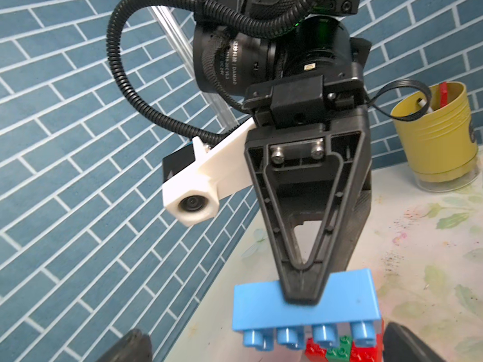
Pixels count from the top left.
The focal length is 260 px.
Is the light-blue lego brick at (264,308) less than 3 cm away from the gripper tips or not?
yes
